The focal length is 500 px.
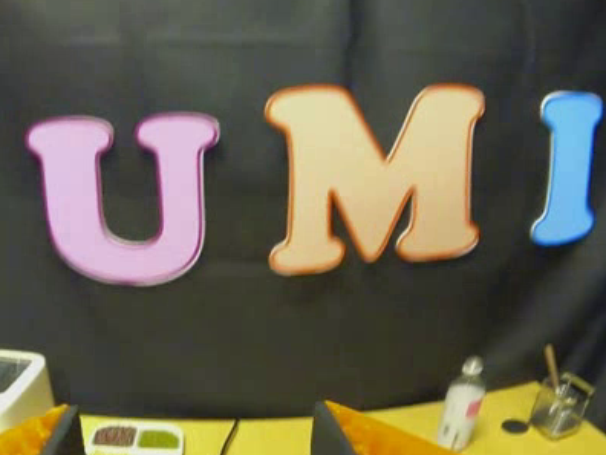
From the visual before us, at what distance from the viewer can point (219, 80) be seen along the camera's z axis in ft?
2.195

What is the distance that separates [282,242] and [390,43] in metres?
0.376

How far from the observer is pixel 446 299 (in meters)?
0.792

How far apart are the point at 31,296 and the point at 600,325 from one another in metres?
1.090

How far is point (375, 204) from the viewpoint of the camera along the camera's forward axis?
72.1 cm

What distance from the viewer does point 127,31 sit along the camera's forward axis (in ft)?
2.120

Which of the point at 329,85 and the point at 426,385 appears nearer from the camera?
the point at 329,85

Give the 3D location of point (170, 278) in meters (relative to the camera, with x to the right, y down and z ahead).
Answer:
(-0.200, 0.090, 0.727)

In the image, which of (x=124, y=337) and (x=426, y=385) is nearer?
(x=124, y=337)

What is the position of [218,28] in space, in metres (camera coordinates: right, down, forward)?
(-0.115, -0.331, 0.655)

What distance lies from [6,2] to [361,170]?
65.9 centimetres

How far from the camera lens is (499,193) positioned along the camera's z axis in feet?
2.460

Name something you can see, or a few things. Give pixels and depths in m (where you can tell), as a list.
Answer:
- stick (553, 362)
- small bottle (467, 402): 0.659 m

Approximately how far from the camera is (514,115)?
720mm

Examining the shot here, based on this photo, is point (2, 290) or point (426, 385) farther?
point (426, 385)

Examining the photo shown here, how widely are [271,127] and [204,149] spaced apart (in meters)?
0.103

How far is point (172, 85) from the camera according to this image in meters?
0.665

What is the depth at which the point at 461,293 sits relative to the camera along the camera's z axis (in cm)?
79.3
